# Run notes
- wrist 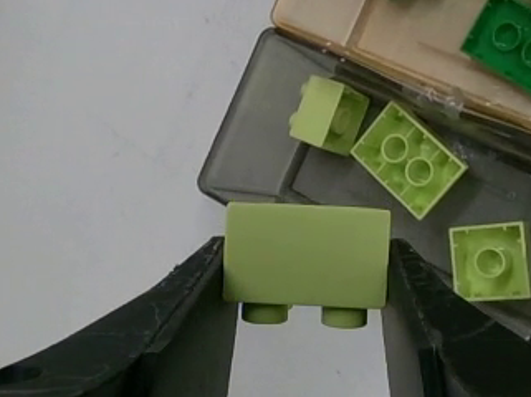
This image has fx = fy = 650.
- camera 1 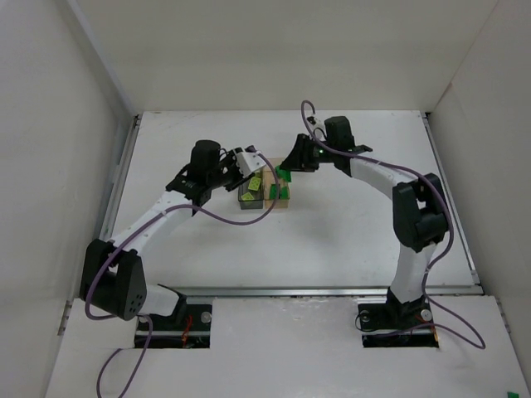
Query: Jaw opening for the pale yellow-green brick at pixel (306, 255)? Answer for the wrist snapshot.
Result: About 0.7 inches.
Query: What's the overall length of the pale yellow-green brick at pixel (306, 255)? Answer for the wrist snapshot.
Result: About 1.2 inches.
